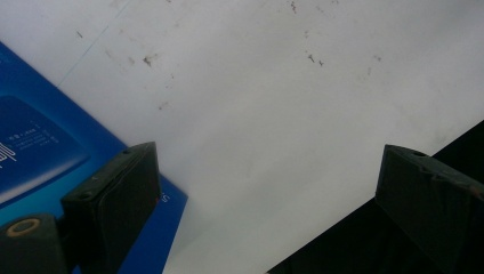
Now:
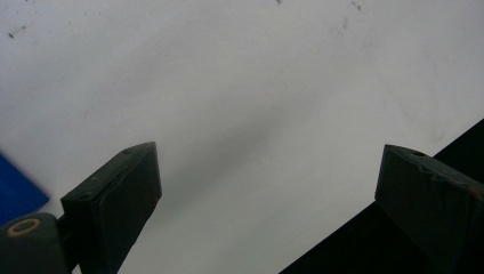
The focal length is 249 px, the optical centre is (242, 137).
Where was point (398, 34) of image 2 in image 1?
[410, 73]
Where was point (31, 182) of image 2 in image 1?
[176, 187]
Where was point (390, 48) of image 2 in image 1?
[403, 83]
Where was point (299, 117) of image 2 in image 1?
[336, 136]
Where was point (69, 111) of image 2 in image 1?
[193, 147]
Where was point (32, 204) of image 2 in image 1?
[182, 201]
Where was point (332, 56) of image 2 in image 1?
[359, 94]
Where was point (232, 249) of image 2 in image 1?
[294, 218]
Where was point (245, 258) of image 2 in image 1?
[303, 223]
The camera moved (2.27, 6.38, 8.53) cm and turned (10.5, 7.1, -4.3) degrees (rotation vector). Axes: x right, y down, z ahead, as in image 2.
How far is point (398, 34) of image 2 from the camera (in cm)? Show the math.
In image 1: (410, 73)
Lens distortion: small
Corrected for the turn = (410, 73) rotated by (-10.5, -7.1, 4.3) degrees = (367, 133)
Shift in y = 133 - 34 = 99 px
Pixels from centre = 133 - 137 = -4 px
Depth = (focal length * move down - pixels from centre * move ahead) / shift = (249 * 6.38 - (-4) * 8.53) / 99 = (1588.62 - (-34.12)) / 99 = 1622.74 / 99 = 16.4 cm
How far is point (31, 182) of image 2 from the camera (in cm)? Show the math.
In image 1: (176, 187)
Lens distortion: small
Corrected for the turn = (176, 187) rotated by (-10.5, -7.1, 4.3) degrees = (131, 233)
Shift in x = 131 - 31 = 100 px
Pixels from centre = 131 - 242 = -111 px
Depth = (focal length * move right - pixels from centre * move ahead) / shift = (249 * 2.27 - (-111) * 8.53) / 100 = (565.23 - (-946.83)) / 100 = 1512.06 / 100 = 15.1 cm
